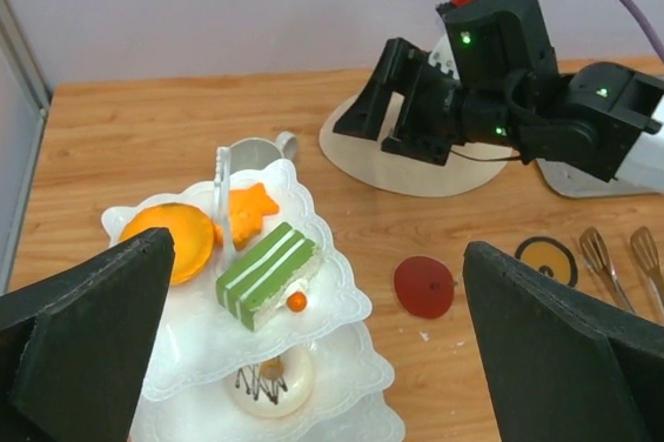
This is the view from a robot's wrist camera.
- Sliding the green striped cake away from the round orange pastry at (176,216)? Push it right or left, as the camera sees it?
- right
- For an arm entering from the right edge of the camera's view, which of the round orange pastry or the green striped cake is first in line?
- the green striped cake
